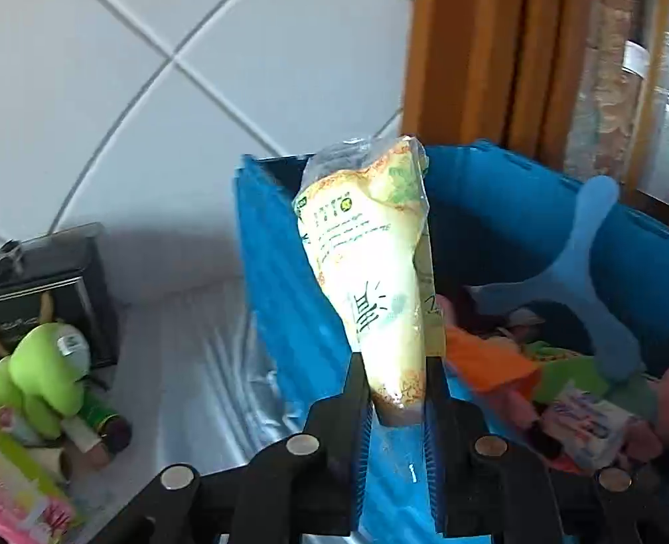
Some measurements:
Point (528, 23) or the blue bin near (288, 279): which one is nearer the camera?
the blue bin near (288, 279)

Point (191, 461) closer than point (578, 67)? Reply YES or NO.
YES

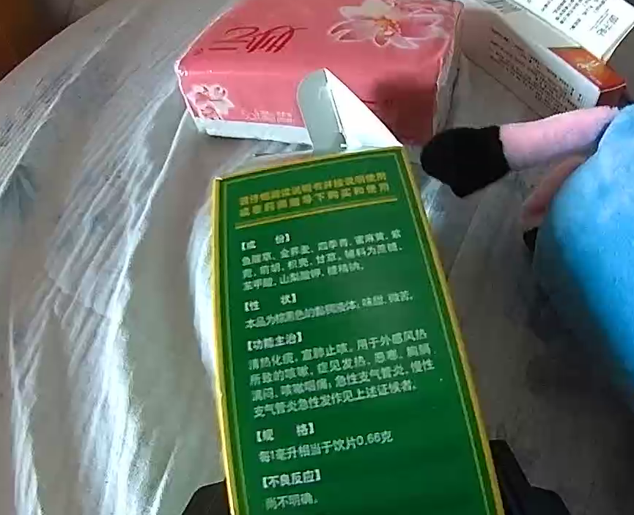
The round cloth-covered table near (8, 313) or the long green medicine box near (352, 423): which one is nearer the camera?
the long green medicine box

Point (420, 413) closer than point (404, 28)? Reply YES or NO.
YES

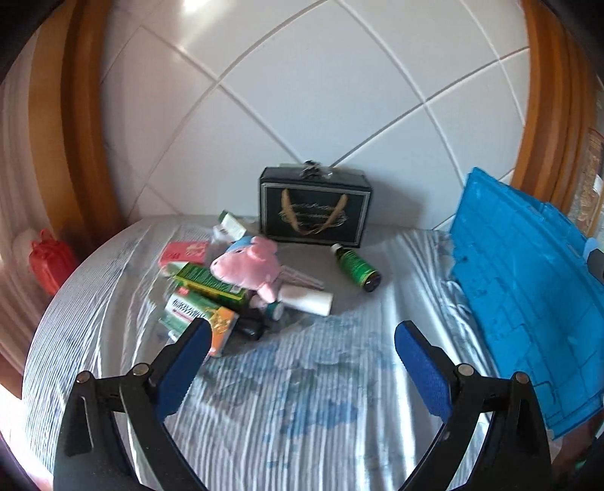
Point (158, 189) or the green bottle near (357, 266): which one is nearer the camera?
the green bottle near (357, 266)

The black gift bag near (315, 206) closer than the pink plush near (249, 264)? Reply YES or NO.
NO

